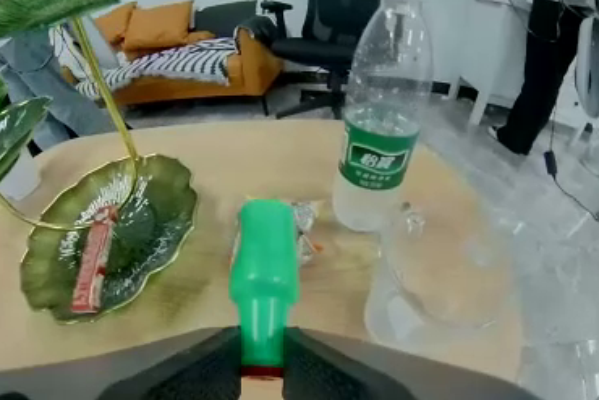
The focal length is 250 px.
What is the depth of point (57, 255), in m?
0.26
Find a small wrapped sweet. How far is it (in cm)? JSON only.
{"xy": [303, 230], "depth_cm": 22.7}
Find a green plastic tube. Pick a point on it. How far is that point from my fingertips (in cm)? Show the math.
Where the fingertips would meet: at (250, 327), depth ~ 10.7 cm
Green plastic tube: at (264, 259), depth ~ 12.0 cm
Ahead = object depth - fingertip depth = 12.0 - 10.7 = 1.3 cm
Right of the fingertips ~ 0.7 cm
Down from the fingertips ~ -2.9 cm
Total distance = sqrt(ahead**2 + right**2 + down**2) = sqrt(1.3**2 + 0.7**2 + (-2.9)**2) = 3.3 cm
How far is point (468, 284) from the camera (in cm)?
19.7
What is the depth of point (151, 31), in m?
1.50
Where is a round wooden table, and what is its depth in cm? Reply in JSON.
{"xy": [237, 162], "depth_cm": 37.1}
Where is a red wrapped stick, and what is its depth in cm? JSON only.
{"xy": [93, 256], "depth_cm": 21.2}
